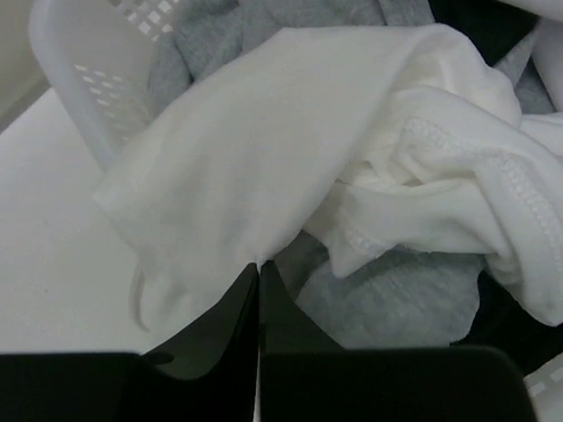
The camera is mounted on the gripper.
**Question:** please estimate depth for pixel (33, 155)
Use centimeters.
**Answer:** 39.9 centimeters

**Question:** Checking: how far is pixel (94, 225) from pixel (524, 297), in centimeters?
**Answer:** 32.1 centimeters

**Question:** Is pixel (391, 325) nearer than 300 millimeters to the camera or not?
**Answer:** yes

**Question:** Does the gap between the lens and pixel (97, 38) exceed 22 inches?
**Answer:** no

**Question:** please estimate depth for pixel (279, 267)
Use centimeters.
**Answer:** 17.4 centimeters

